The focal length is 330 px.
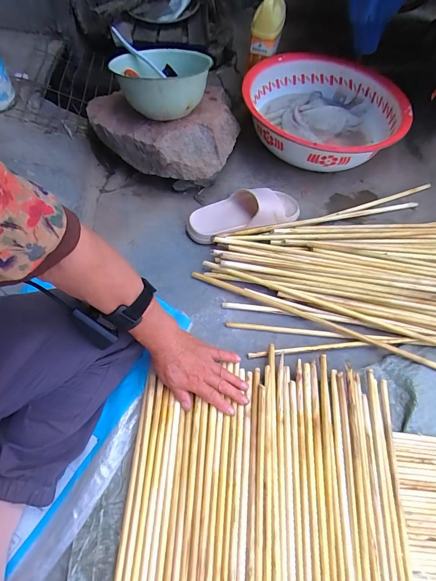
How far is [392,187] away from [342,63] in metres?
0.37

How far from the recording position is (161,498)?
0.45 m

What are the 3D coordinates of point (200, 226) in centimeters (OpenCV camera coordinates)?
(-3.6, -13.2, 66.8)

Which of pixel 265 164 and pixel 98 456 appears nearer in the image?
pixel 98 456

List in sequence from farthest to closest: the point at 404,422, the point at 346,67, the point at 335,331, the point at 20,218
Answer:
the point at 346,67, the point at 335,331, the point at 404,422, the point at 20,218

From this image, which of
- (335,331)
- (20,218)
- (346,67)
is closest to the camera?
(20,218)

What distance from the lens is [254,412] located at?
0.50 m

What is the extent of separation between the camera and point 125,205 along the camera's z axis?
0.74 meters

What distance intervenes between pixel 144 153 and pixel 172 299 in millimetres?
320

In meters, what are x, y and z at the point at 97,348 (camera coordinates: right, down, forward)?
(-0.162, 0.078, 0.440)

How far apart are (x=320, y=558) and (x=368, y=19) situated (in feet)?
3.27

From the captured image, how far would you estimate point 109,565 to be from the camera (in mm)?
411

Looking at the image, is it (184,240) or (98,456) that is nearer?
(98,456)

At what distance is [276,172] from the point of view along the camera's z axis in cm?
80.2

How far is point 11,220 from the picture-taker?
0.797ft

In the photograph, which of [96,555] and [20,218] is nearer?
[20,218]

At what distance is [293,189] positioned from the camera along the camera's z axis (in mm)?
776

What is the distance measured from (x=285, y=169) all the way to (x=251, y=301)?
15.28 inches

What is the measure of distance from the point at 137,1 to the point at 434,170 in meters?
0.97

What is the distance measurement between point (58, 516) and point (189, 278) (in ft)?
1.36

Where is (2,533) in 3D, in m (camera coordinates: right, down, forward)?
(-0.258, 0.290, 0.390)

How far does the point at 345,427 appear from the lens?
0.49 m

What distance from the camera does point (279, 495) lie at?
1.489ft
